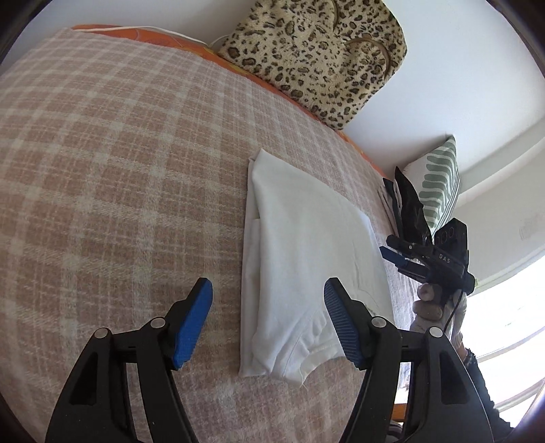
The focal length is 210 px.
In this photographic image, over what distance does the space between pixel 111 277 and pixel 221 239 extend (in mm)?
84

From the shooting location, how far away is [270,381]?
0.406 ft

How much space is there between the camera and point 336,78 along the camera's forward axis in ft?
1.24

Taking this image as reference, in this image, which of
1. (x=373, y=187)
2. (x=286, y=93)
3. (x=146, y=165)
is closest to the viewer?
(x=146, y=165)

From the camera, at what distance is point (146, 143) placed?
0.14m

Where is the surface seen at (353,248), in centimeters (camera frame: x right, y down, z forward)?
(9.5, 2.6, 22.3)

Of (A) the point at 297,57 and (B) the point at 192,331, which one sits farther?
(A) the point at 297,57

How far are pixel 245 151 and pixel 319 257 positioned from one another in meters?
0.13

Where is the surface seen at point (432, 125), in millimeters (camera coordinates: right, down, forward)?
(670, -408, 590)

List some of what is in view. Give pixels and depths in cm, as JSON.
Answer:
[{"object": "white shirt", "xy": [300, 252], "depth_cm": 16.5}, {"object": "pink plaid bed cover", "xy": [112, 177], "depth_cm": 11.4}, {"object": "green-striped pillow", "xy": [439, 187], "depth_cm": 68.6}, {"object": "leopard-print cushion", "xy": [324, 58], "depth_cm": 33.2}]

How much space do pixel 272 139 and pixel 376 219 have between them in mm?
273

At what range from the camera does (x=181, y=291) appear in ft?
0.39

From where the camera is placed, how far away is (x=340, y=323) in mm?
86

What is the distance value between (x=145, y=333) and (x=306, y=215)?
16.3 centimetres

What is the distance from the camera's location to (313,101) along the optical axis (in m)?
0.41

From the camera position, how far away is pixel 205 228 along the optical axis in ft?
0.49

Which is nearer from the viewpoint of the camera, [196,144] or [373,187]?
[196,144]

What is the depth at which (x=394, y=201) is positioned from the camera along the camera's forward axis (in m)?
0.46
